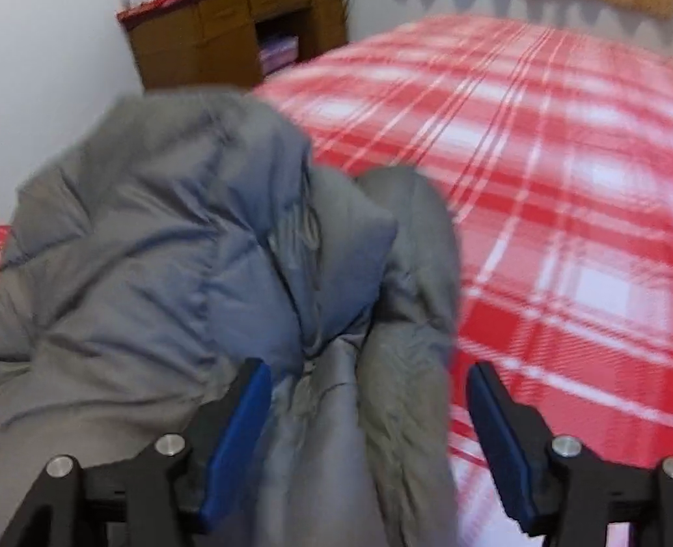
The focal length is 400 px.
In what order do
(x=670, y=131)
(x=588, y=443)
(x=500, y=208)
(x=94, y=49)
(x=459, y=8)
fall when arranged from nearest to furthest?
(x=588, y=443), (x=500, y=208), (x=670, y=131), (x=94, y=49), (x=459, y=8)

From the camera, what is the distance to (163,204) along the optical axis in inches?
6.32

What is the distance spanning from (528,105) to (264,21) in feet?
5.857

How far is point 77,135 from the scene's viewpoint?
1.545m

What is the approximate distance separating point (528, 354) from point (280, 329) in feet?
0.441

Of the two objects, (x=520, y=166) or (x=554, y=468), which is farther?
(x=520, y=166)

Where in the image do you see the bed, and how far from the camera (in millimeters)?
(668, 246), 236 millimeters

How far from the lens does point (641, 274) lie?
0.223 m

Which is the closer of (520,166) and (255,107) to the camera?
(255,107)

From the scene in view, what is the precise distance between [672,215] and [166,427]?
39.4 cm

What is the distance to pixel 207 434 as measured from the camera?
80 mm

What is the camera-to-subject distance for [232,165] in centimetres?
16.7

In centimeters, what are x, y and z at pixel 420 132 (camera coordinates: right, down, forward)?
(8.8, -15.0, 40.2)

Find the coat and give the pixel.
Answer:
[167, 278]

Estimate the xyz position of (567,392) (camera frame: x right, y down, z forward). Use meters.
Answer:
(0.120, 0.063, 0.178)

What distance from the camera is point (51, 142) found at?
56.91 inches

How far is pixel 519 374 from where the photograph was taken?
19.1 centimetres

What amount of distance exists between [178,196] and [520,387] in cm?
18.7

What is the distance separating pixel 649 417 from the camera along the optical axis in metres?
0.153
